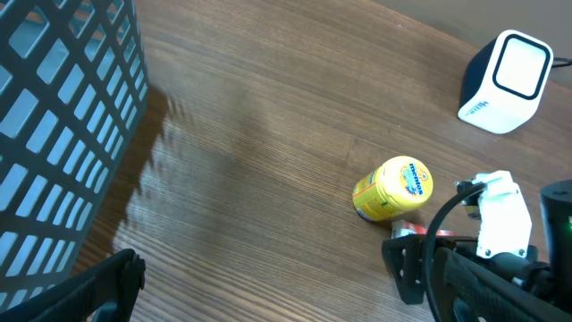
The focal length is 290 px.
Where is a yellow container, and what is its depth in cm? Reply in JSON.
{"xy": [391, 192], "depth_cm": 28.6}
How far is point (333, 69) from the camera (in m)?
0.446
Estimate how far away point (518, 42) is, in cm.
41.1
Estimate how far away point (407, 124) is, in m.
0.432
